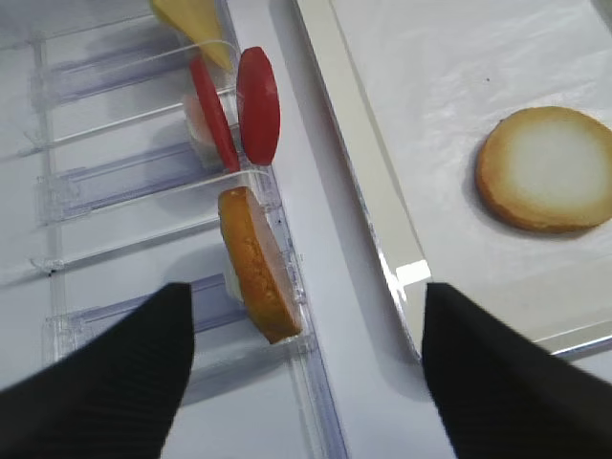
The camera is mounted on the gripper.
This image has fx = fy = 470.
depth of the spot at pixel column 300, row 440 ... 0.30 metres.
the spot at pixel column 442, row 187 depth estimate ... 0.34 metres.
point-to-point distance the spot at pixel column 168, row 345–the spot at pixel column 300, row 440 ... 0.23 metres.
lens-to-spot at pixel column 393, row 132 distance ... 0.36 metres.
